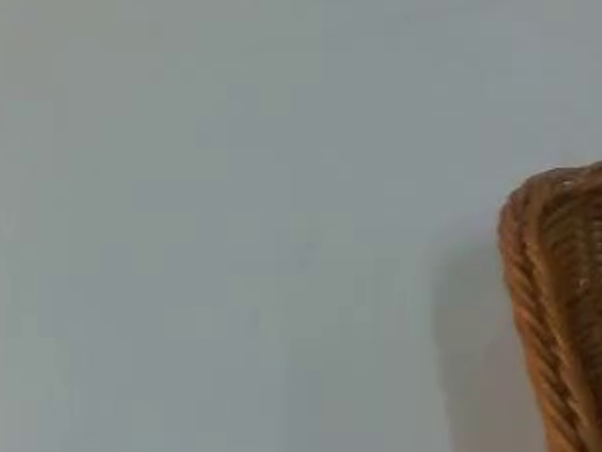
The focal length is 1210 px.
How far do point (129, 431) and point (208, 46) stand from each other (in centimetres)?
26.0

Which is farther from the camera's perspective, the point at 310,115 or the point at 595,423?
the point at 310,115

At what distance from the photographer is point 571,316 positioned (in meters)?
0.496

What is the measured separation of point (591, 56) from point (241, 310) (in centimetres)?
24.3

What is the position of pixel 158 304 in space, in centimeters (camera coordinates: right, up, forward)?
(-6.3, -3.5, 53.6)

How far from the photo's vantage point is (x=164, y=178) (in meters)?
0.596

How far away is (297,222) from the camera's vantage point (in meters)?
0.570

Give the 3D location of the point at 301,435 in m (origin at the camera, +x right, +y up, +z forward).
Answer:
(0.000, -0.084, 0.482)

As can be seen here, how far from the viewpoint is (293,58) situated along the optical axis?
0.660 meters

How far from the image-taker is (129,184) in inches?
23.38

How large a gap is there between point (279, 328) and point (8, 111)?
0.213 m

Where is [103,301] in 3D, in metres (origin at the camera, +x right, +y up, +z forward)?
(-0.089, -0.033, 0.538)

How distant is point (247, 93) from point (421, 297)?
0.168m

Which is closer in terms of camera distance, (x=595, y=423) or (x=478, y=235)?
(x=595, y=423)

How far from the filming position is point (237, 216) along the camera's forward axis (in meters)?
0.574

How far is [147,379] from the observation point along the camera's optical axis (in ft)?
1.656

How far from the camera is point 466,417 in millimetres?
485

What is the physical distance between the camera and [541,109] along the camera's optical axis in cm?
61.8

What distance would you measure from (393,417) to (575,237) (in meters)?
0.102

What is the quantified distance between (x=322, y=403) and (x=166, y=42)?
0.266 metres
